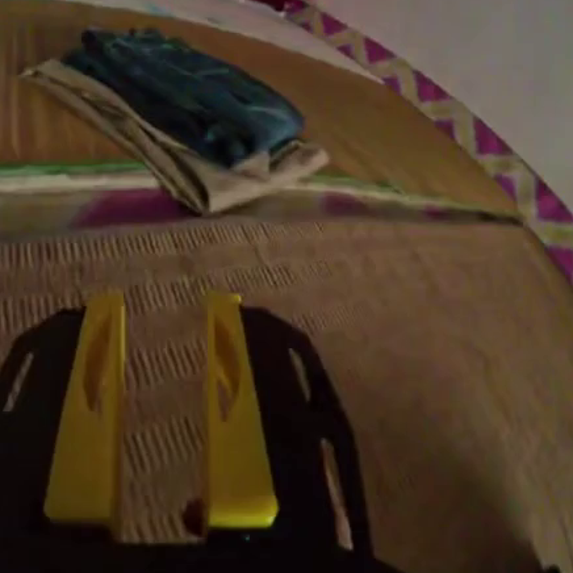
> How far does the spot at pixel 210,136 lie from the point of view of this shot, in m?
0.606 metres
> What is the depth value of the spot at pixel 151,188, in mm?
529 millimetres
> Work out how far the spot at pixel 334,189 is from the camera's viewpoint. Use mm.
799 millimetres
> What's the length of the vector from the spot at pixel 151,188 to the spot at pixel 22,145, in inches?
8.6 inches
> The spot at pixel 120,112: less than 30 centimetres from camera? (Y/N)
N
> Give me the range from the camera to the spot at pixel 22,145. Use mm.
446 millimetres
